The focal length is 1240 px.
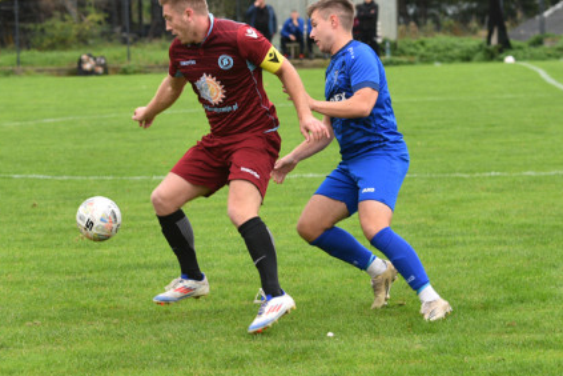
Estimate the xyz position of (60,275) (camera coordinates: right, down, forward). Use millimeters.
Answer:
(-1444, 570, 8076)

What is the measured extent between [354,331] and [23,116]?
1507cm

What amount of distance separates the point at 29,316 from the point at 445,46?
1224 inches

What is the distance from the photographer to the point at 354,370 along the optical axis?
18.9 ft

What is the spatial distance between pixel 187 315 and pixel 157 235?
2701mm

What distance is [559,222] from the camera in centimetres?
957

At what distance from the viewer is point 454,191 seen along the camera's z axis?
1126 cm

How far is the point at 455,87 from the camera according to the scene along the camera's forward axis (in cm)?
2510

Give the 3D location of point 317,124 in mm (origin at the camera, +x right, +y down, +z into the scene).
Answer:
(185, -328, 6418)

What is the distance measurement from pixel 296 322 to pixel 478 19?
37742mm

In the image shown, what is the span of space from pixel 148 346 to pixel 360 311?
1.32 m

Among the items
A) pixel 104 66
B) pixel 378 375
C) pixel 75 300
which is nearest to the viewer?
pixel 378 375

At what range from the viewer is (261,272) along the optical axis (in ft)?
22.0

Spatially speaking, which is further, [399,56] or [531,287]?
[399,56]

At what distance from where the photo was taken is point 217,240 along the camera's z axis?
9317 mm

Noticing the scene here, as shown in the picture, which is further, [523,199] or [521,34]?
[521,34]

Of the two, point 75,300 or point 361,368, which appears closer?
point 361,368

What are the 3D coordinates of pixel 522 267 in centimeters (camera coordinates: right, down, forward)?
(152, 50, 797)

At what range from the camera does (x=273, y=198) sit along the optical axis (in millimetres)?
11437

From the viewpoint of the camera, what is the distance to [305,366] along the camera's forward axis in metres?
5.85

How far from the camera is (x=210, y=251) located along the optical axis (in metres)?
8.86

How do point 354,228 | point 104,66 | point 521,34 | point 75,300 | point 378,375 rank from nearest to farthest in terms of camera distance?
point 378,375 < point 75,300 < point 354,228 < point 104,66 < point 521,34

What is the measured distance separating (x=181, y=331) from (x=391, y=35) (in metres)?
33.1
